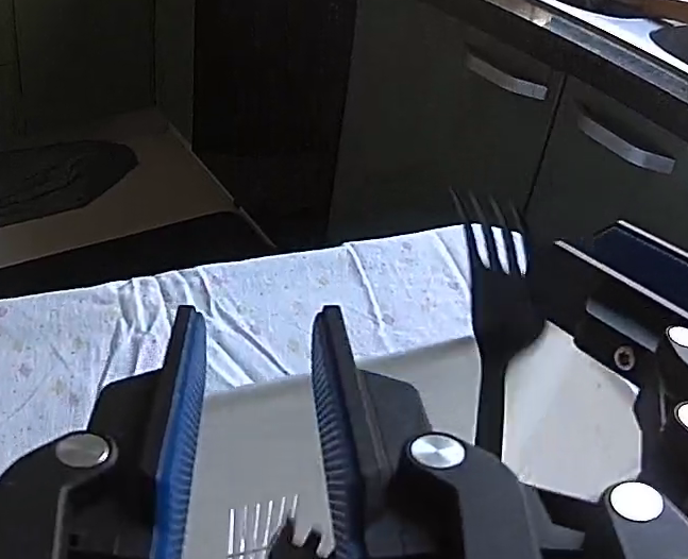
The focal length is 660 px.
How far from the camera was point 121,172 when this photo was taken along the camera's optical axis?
1730mm

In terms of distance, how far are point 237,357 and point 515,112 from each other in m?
0.540

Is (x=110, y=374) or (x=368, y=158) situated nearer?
(x=110, y=374)

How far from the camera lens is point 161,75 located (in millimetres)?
1794

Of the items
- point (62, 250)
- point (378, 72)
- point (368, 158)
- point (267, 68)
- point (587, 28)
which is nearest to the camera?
point (587, 28)

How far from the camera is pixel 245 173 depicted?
1492 millimetres

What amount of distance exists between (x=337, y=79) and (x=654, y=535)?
1.067m

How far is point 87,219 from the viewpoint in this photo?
1563 mm

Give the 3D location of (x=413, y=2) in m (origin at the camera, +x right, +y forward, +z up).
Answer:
(0.104, 0.849, 0.379)

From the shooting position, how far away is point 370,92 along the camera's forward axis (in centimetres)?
100.8

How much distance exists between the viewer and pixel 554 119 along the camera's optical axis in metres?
0.729

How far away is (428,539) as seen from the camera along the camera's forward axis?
0.245ft

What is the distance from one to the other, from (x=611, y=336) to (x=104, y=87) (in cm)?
186.3

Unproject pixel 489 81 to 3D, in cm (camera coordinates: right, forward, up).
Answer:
(18.3, 76.5, 23.6)

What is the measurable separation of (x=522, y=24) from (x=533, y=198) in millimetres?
214

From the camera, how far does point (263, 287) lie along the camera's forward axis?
0.432 m

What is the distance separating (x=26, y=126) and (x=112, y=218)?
431 millimetres

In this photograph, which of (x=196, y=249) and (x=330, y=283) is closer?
(x=330, y=283)

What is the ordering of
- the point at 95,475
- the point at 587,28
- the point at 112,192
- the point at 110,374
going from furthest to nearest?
1. the point at 112,192
2. the point at 587,28
3. the point at 110,374
4. the point at 95,475

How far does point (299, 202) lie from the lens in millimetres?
1320

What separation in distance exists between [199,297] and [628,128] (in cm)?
49.2

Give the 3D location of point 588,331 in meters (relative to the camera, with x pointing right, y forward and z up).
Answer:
(0.054, 0.137, -0.013)
